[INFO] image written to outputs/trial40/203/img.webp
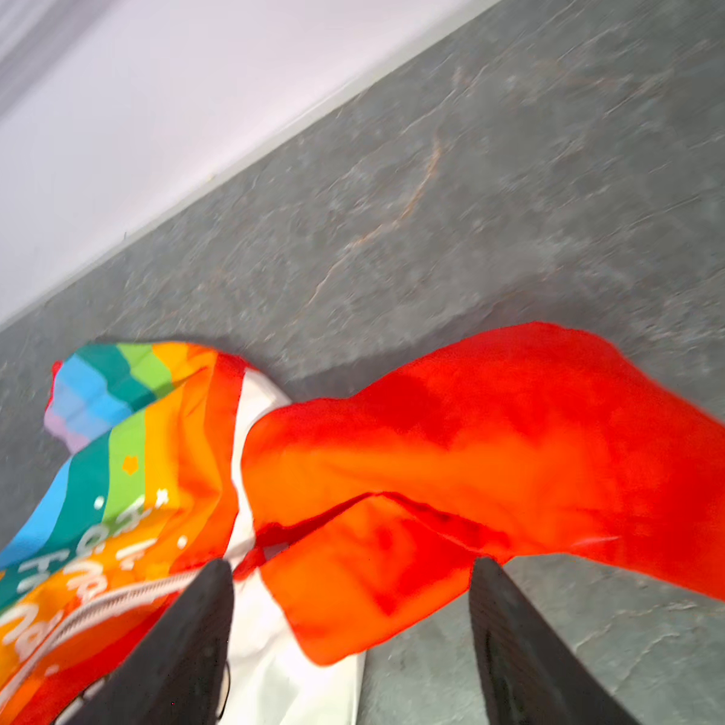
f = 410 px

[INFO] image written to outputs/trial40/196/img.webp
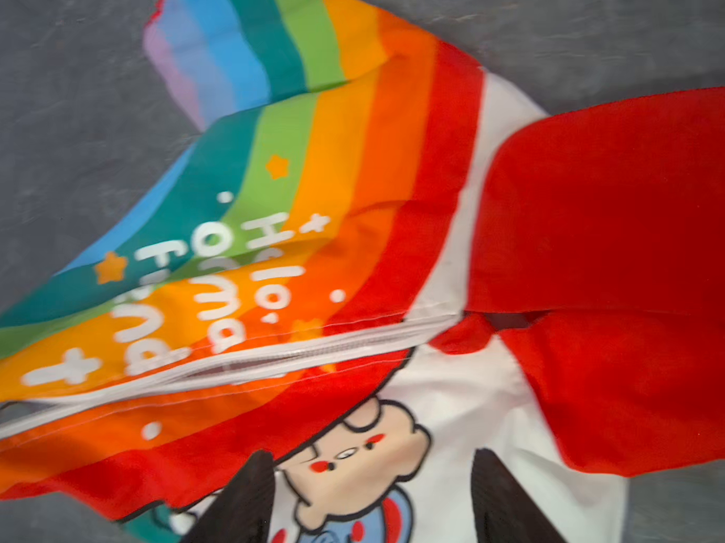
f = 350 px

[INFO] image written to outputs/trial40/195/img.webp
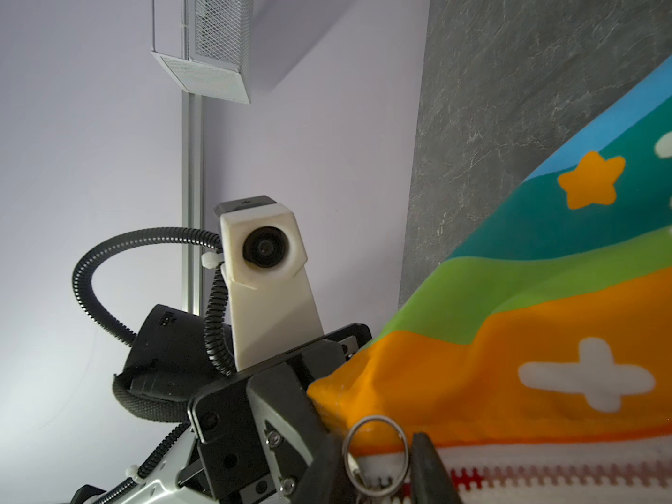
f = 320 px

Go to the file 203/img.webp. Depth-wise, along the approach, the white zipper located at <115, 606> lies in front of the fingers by 0.13 m.
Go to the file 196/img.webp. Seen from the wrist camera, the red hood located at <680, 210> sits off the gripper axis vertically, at 0.03 m up.
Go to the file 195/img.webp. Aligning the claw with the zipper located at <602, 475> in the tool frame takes 0.07 m to the right and 0.00 m down.
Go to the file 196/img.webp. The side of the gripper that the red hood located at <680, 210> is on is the right.
